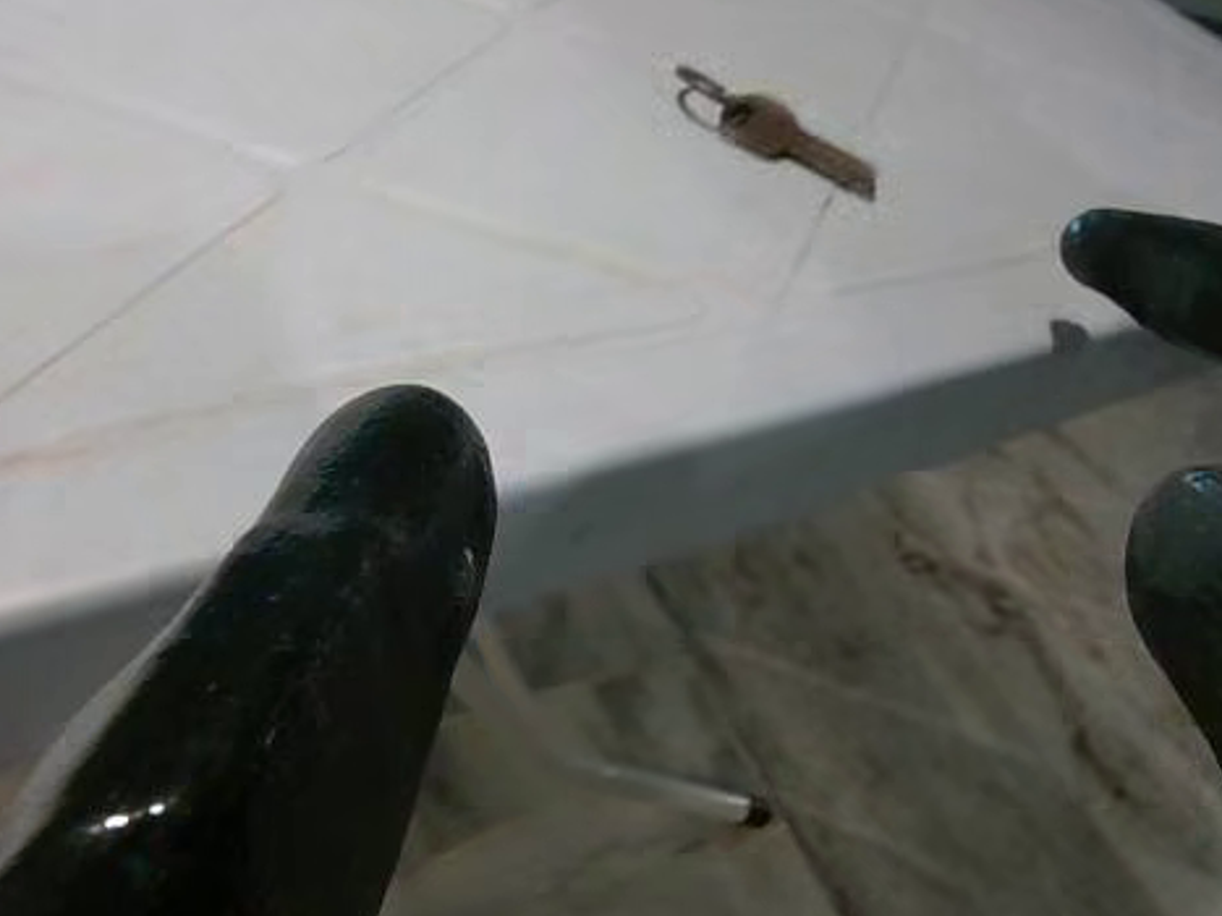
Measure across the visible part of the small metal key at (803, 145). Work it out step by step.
Actual span ≈ 5.9 cm
Opposite edges: (685, 86), (874, 181)
Span in the image = √((874 - 685)² + (181 - 86)²) = 212 px
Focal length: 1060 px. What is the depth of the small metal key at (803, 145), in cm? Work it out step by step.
Distance from the camera = focal length × actual span / span in the image = 1060 × 5.9 / 212 = 29.5 cm
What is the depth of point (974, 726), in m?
1.040
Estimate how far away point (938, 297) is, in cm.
25.4
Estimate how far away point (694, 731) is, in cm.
94.5
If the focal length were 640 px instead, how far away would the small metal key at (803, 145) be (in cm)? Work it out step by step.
Distance from the camera = focal length × actual span / span in the image = 640 × 5.9 / 212 = 17.8 cm
